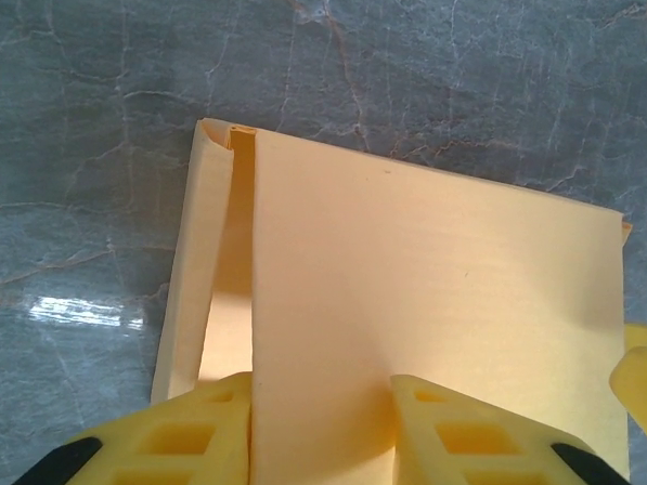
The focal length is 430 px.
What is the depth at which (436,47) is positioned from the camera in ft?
0.472

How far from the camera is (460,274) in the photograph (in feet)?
0.361

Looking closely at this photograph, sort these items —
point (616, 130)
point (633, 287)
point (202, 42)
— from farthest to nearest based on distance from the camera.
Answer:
point (633, 287), point (616, 130), point (202, 42)

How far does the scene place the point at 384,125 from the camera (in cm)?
14.6

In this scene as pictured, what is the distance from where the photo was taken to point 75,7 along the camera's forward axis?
3.95 inches

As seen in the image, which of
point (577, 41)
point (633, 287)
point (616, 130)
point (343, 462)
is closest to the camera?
point (343, 462)

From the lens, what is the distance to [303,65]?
128mm

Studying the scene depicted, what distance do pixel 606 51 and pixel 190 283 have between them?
0.621 ft

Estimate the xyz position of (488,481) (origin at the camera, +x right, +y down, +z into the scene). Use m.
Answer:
(0.023, 0.033, 0.059)

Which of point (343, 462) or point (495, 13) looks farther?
point (495, 13)

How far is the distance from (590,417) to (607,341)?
2.6 centimetres

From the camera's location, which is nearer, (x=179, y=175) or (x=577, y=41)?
(x=179, y=175)

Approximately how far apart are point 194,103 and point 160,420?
0.279ft

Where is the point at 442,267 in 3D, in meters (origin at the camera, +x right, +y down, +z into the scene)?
(0.030, 0.006, 0.107)

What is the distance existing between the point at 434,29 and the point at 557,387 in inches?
4.75

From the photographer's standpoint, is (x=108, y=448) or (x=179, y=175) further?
(x=179, y=175)

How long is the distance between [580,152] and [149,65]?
0.596ft

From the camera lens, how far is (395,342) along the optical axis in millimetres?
96

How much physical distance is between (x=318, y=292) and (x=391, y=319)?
0.066ft

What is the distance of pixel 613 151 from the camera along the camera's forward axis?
0.202m

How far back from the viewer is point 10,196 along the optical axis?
109mm

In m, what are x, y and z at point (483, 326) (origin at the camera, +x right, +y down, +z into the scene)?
(0.042, 0.022, 0.113)

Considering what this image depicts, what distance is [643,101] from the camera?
198mm
